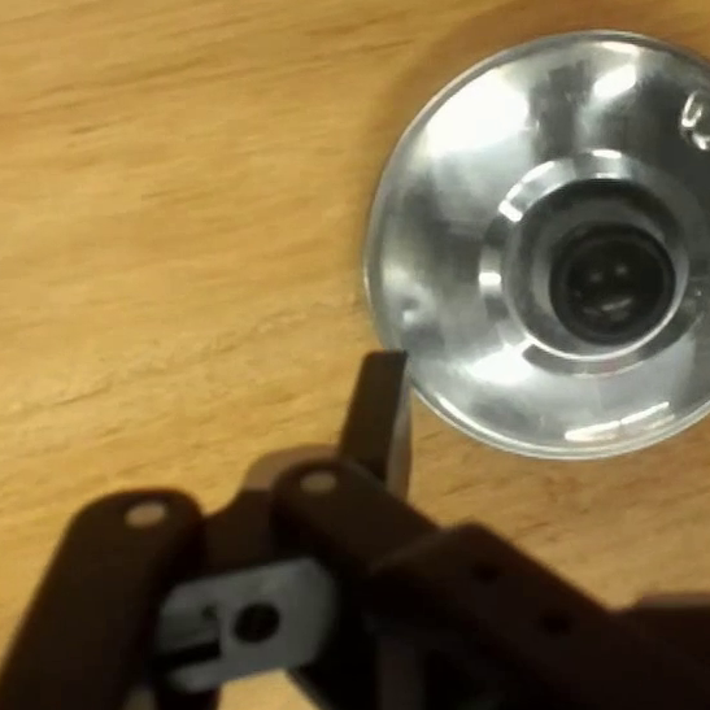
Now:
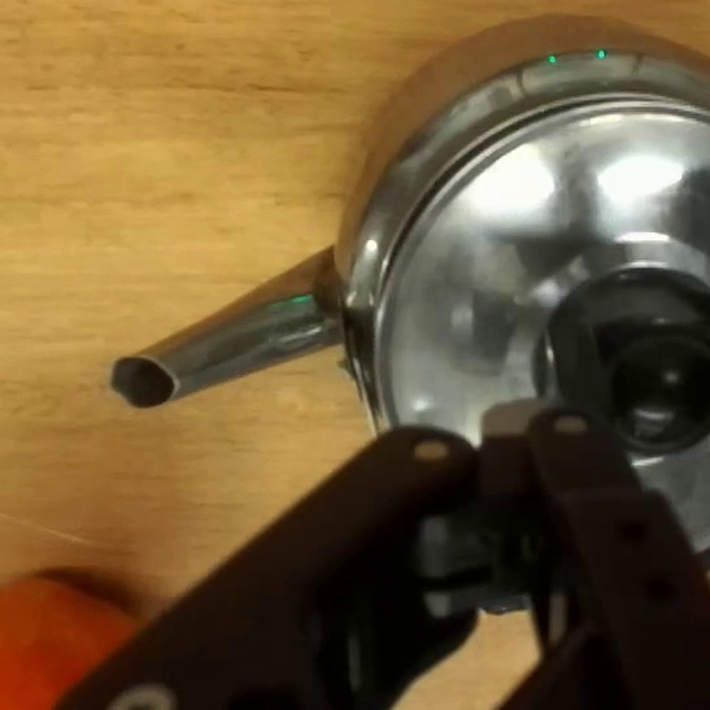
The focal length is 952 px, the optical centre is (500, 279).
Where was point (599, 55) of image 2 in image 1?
out of view
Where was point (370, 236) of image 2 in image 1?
moved
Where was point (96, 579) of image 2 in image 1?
out of view
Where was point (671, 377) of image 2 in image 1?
moved
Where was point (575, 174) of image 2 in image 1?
out of view
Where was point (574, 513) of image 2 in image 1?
on the gripper
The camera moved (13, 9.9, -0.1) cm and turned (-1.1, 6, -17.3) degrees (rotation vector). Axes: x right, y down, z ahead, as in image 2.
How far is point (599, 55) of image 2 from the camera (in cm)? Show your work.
Same point in image 1: out of view, so can't triangulate
Depth ≈ 17.8 cm
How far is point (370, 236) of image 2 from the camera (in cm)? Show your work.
Same point in image 1: it moved, so can't triangulate
Depth ≈ 17.0 cm
